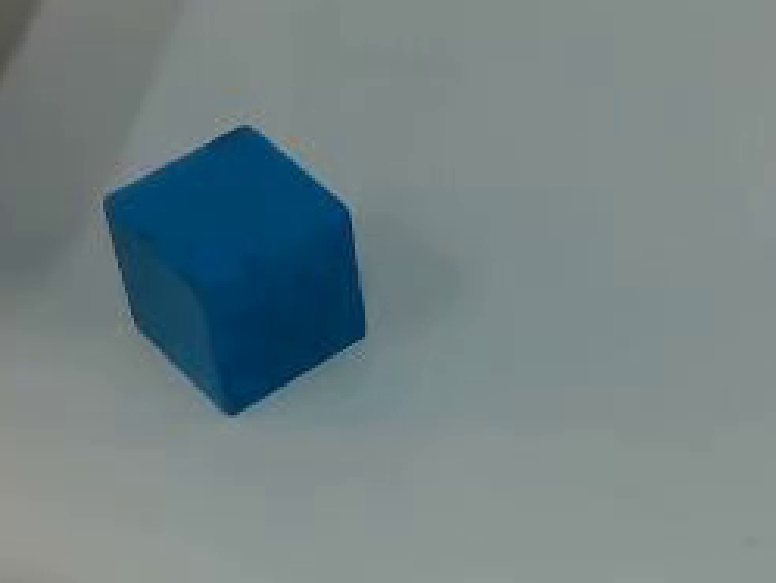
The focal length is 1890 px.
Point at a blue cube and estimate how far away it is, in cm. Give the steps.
Location: (235, 269)
Edge pixels: (184, 153), (299, 374)
Apparent size = √((299 − 184)² + (374 − 153)²) = 249 px
Physical size ≈ 6.8 cm
Distance = focal length × physical size ÷ apparent size = 1890 × 6.8 ÷ 249 = 51.6 cm
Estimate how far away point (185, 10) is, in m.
0.65
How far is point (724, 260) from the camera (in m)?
0.56
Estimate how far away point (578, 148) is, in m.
0.59
